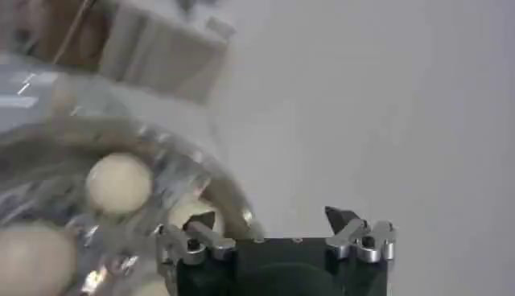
How wide should I open the fingers to get around the baozi? (in mm)
Answer:
69 millimeters, roughly.
At what distance from the camera does the steamer appear? (in mm)
Answer:
265 millimeters.
what is distance of the baozi to the camera
(in mm)
Answer:
I'd say 286 millimeters.
